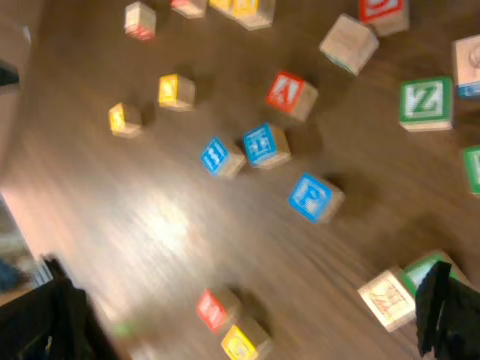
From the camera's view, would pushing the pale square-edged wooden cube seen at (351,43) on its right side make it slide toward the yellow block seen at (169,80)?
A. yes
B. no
A
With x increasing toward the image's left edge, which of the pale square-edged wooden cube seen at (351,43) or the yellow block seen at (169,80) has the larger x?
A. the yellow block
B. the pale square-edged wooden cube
A
